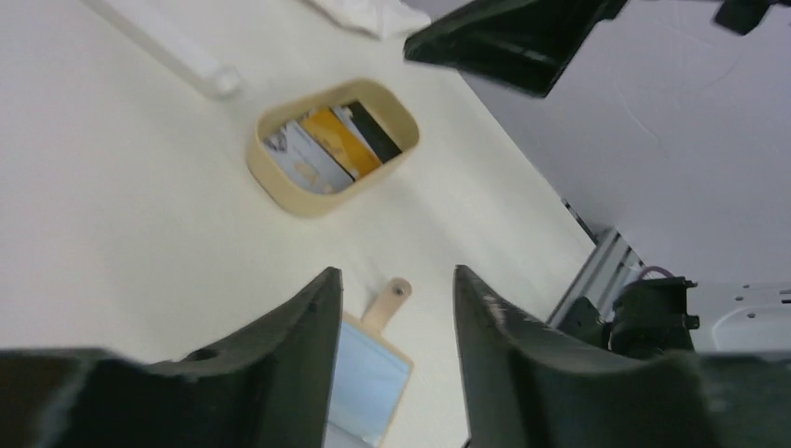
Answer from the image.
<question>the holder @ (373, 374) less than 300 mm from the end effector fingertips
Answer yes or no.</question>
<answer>Yes</answer>
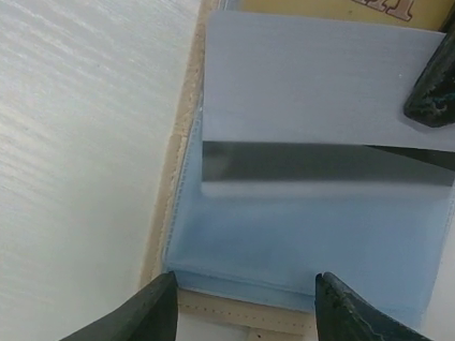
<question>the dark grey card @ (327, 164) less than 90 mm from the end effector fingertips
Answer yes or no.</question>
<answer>Yes</answer>
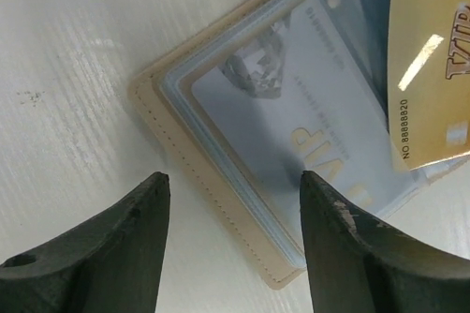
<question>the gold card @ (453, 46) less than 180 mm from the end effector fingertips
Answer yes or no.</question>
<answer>Yes</answer>
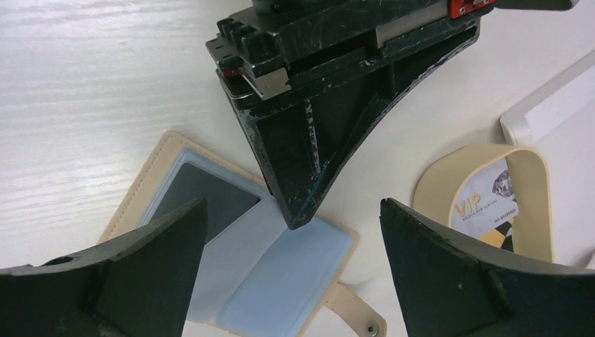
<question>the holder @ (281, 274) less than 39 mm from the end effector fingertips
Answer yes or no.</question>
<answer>No</answer>
